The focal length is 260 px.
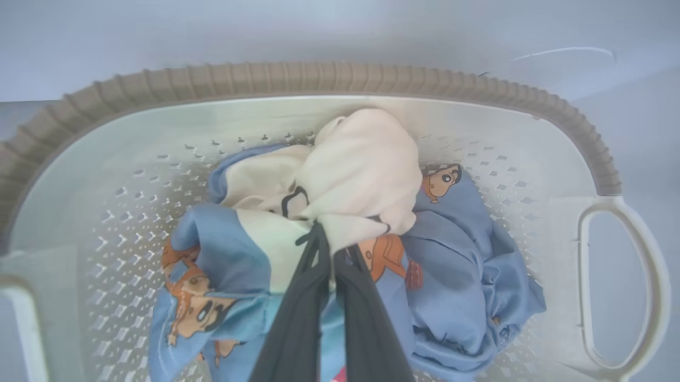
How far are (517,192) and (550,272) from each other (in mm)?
54

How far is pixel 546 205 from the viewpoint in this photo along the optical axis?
6.07 inches

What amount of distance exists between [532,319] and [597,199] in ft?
0.312

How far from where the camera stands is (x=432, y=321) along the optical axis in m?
0.146

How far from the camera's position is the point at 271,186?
4.85 inches

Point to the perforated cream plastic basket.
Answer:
(319, 79)

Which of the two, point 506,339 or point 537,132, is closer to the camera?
point 537,132

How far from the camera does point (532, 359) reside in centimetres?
17.2

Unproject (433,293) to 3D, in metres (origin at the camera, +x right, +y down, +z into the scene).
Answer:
(0.054, 0.063, 0.148)

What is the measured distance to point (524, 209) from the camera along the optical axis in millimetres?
167

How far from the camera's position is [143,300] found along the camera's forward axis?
13.5 cm

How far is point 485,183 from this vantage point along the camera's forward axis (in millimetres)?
175

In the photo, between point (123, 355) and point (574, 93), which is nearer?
point (123, 355)

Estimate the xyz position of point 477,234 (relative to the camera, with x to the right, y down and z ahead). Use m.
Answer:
(0.091, 0.033, 0.170)

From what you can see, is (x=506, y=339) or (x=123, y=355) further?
(x=506, y=339)

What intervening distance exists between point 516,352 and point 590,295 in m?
0.073

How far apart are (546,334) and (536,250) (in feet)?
0.183

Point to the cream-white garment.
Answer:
[362, 164]

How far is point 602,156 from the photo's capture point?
0.121m
